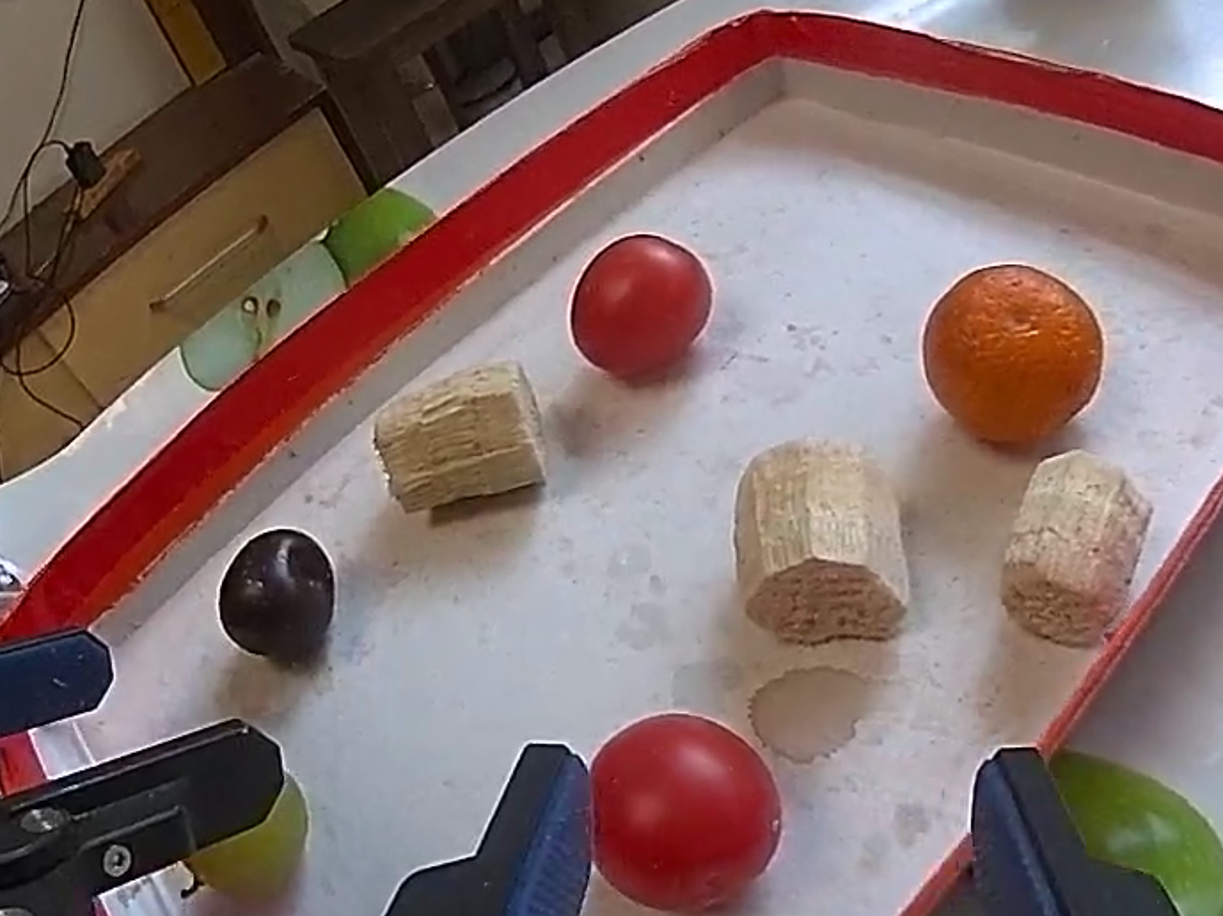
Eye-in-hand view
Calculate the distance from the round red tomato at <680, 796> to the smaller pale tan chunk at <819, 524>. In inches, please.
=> It's about 2.1 in.
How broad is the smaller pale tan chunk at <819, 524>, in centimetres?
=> Looks like 3.0 cm.
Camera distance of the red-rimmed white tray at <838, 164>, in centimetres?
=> About 30.7 cm from the camera.
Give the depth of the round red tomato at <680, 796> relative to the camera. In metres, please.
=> It's 0.163 m away.
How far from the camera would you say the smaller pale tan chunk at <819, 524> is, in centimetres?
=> That's 19.1 cm.
